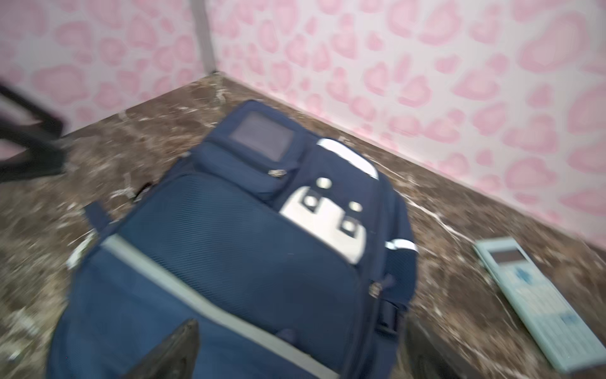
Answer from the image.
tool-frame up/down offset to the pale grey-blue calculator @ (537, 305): Down: 186 millimeters.
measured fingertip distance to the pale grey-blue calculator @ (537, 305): 412 millimeters.
